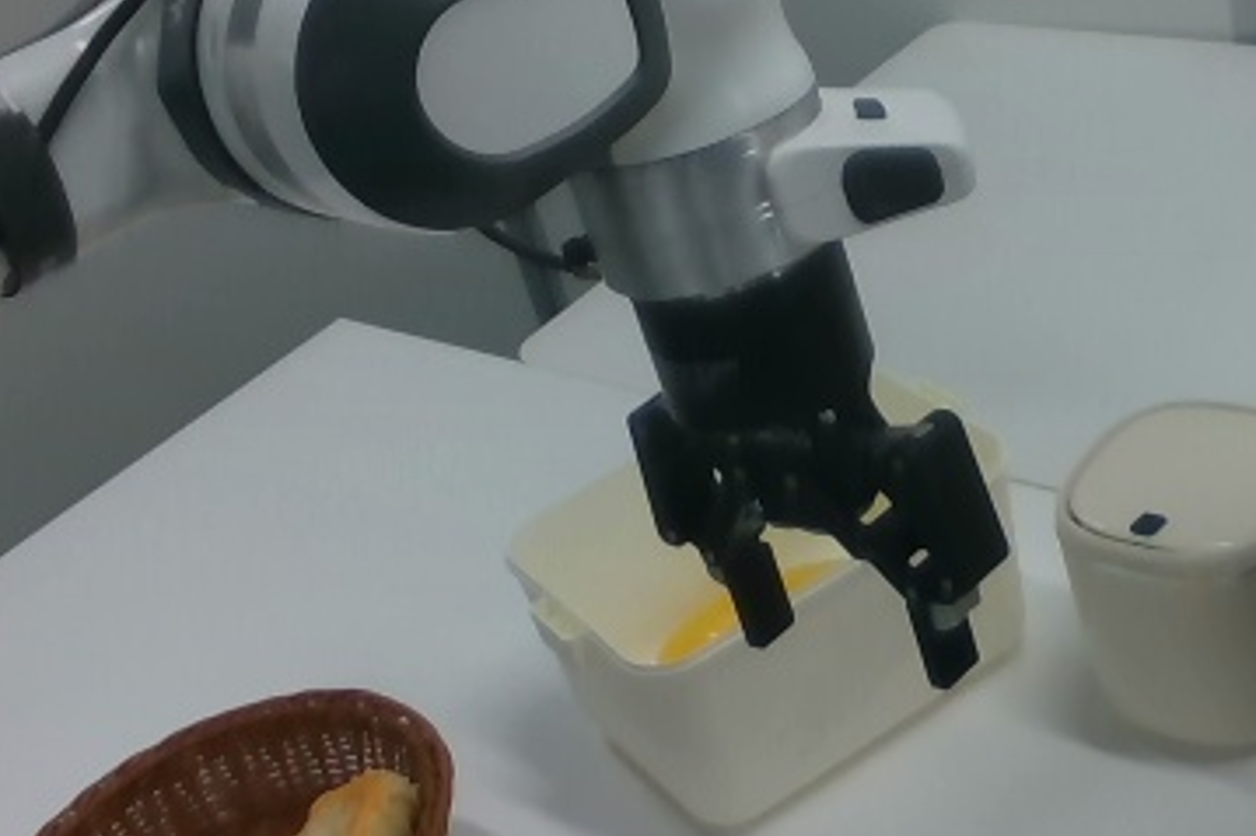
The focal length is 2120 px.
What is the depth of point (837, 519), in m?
0.728
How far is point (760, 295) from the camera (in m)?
0.696
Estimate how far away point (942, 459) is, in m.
0.706
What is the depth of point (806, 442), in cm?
72.8
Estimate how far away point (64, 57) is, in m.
0.644
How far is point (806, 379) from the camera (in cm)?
70.4
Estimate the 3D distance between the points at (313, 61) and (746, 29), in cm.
14.2
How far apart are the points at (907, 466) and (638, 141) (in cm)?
13.8
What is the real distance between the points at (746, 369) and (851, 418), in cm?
4.3
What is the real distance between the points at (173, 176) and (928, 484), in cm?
26.0
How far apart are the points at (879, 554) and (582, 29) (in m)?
0.217
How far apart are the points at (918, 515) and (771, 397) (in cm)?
6.3
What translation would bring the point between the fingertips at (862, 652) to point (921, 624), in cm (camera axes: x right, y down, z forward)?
2.1, -1.5, -5.1
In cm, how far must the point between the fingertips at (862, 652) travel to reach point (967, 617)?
6.1
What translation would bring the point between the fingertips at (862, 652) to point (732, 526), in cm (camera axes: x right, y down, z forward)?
-4.7, -4.8, -1.9
